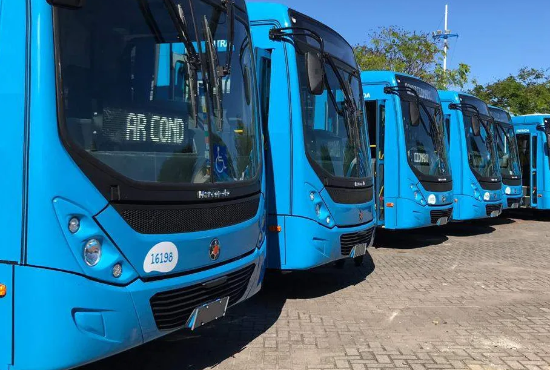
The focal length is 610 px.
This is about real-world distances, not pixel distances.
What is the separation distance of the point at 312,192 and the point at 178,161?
9.14 feet

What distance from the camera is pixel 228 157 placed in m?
4.69

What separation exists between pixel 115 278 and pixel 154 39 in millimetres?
1621

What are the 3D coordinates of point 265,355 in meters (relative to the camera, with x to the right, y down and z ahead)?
(-0.09, 1.48, 5.26)

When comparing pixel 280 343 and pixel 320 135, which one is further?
pixel 320 135

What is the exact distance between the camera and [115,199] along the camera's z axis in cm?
354

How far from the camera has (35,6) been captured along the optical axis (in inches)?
133

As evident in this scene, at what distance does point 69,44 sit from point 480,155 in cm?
1231

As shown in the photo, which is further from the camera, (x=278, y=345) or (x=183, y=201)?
(x=278, y=345)

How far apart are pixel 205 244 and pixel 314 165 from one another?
2769 millimetres

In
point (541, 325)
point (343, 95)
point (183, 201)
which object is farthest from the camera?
point (343, 95)

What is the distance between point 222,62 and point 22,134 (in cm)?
179

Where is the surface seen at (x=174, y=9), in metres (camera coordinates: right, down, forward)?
(-0.69, -1.21, 4.19)

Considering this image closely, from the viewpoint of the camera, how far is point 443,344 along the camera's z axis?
5.71m

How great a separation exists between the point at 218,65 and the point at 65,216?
5.77 ft

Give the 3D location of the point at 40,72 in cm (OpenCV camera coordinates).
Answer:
(-131, -62, 336)

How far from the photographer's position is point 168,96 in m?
4.19

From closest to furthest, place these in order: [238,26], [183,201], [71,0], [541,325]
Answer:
[71,0] → [183,201] → [238,26] → [541,325]

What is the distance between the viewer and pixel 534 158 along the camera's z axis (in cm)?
1809

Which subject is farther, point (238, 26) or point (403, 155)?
point (403, 155)

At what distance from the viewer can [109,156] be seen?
11.8ft

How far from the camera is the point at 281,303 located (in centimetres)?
722

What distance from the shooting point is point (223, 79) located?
469 centimetres
